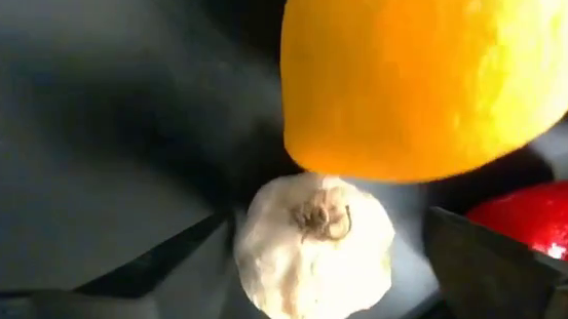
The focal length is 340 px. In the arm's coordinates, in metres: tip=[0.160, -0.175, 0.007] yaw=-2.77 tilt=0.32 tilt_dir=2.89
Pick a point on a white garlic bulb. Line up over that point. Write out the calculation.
White garlic bulb: pixel (313, 248)
Spot straight below the gripper: (335, 221)
Offset right in the image ≈ -0.012 m
Offset up in the image ≈ 0.003 m
Image right, in the arm's axes = (cos(yaw), sin(yaw)) = (cos(-2.77), sin(-2.77)) = (-0.932, -0.363)
Image up, in the arm's axes = (-sin(yaw), cos(yaw)) = (0.363, -0.932)
Move = offset right × image right + offset up × image up = -0.012 × (-0.932, -0.363) + 0.003 × (0.363, -0.932) = (0.012, 0.002) m
Goal = tip + move = (0.160, -0.175) + (0.012, 0.002) = (0.172, -0.173) m
Distance to move = √(0.012² + 0.002²) = 0.012 m
Lined up before the move (within 0.02 m)? 0.012 < 0.02, so yes
